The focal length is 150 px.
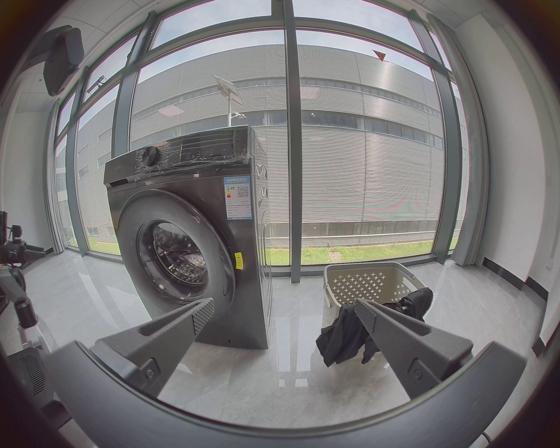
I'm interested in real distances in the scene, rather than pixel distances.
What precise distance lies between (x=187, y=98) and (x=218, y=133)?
3.324 ft

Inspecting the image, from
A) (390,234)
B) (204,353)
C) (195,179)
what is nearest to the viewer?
(195,179)

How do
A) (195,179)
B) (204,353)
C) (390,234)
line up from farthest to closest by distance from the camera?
(390,234) > (204,353) > (195,179)

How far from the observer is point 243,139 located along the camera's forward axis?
326 millimetres

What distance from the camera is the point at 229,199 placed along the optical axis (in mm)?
367

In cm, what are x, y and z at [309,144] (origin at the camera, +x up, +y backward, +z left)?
(52.5, -92.3, -19.4)

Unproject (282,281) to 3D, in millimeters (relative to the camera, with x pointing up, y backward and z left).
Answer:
(-423, -1073, -19)

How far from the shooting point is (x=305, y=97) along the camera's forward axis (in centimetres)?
81.8

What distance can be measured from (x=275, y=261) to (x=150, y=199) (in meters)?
0.95

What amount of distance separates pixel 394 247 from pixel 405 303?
0.99 metres

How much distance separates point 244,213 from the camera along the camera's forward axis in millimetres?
377

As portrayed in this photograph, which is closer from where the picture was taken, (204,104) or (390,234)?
(204,104)

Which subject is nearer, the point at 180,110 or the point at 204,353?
the point at 204,353

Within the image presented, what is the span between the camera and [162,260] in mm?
516

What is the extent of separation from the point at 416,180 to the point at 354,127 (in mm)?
701

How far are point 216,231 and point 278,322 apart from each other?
63.8cm

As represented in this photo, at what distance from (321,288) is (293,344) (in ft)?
1.52

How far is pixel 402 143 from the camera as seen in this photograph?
89.1cm

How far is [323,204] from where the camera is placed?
1.04 m

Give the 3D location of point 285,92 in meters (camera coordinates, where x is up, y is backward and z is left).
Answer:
(0.885, -0.819, -0.039)

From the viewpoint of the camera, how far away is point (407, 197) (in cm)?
101.4

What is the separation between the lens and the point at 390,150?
2.990 feet
